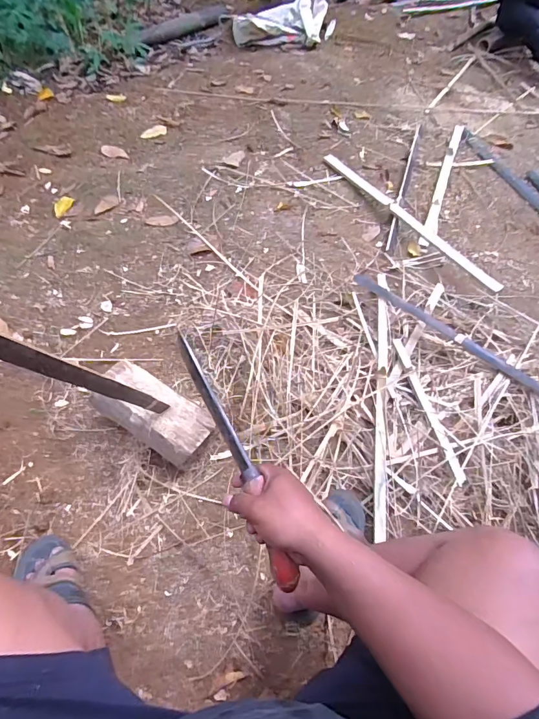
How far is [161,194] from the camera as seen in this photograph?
1.459 m

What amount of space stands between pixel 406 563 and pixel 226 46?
2.732 metres

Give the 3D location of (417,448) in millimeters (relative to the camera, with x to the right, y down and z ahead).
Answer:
(344, 207, 956)

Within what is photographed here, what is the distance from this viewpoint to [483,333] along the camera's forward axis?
1171mm

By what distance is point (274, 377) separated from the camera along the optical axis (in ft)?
3.303

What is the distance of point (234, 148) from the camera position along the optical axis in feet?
5.484

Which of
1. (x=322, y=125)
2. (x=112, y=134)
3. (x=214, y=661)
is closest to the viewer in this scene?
(x=214, y=661)

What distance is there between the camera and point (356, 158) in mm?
1715

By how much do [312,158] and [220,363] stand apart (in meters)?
1.091

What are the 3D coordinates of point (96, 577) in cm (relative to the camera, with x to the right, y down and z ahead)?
(-33.1, 41.6, 78.5)

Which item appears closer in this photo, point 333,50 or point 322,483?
point 322,483

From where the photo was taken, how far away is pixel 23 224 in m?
1.331

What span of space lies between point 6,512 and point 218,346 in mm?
583

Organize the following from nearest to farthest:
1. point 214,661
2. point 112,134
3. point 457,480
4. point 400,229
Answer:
point 214,661 → point 457,480 → point 400,229 → point 112,134

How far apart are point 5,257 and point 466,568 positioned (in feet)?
4.551

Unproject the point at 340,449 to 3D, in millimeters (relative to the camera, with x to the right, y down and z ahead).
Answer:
(167, 209, 958)

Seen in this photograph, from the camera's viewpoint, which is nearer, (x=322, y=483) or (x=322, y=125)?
(x=322, y=483)

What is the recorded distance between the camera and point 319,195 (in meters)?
1.538

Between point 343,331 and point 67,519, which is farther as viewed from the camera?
point 343,331

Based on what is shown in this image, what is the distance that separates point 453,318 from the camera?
1221 mm

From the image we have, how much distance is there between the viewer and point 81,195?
1.434m

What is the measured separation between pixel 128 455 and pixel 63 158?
1.247 meters

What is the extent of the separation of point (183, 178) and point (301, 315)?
784 millimetres
